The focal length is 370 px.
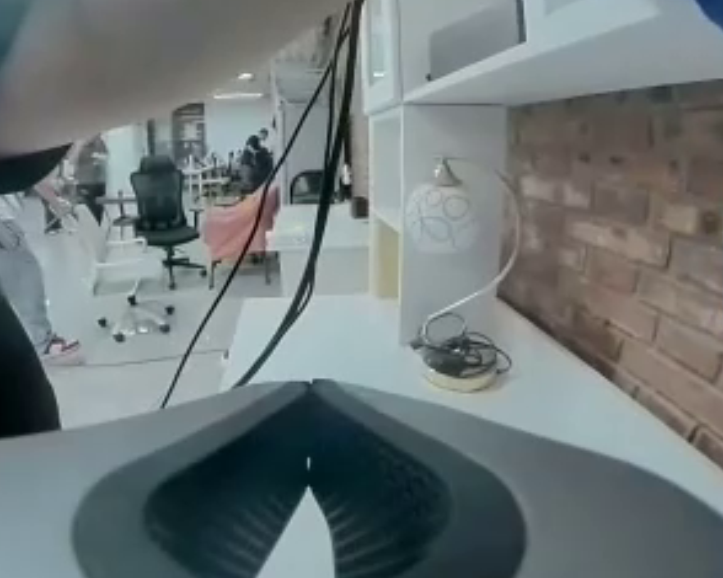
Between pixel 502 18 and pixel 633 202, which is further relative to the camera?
pixel 633 202

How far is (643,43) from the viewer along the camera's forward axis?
0.217 m

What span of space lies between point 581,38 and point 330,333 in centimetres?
76.6

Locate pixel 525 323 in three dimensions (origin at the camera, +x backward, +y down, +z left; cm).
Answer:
(-75.8, 7.7, -33.4)

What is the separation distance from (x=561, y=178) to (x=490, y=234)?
185 millimetres

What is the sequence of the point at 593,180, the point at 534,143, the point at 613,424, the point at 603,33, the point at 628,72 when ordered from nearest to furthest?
the point at 603,33 < the point at 628,72 < the point at 613,424 < the point at 593,180 < the point at 534,143

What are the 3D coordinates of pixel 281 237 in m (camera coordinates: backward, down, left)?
(-1.712, -0.238, 0.375)

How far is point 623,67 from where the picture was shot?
30.2 centimetres

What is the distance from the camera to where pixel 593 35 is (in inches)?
8.44

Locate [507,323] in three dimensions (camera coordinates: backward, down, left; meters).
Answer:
(-0.798, 0.079, -0.313)

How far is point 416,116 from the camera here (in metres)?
0.659

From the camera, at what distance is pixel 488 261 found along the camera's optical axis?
31.51 inches

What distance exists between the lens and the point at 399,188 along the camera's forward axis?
3.118 ft

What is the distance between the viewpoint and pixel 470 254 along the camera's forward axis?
783mm

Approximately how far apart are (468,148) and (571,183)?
8.38 inches

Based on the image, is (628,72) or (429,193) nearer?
(628,72)

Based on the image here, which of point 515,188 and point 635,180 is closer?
point 635,180

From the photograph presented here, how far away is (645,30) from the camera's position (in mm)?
190

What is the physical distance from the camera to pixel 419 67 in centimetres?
62.9

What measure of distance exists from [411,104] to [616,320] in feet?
1.755

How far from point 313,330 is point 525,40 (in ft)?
2.406

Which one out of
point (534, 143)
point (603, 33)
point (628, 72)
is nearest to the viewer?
point (603, 33)

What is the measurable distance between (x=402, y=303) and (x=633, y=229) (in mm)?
450
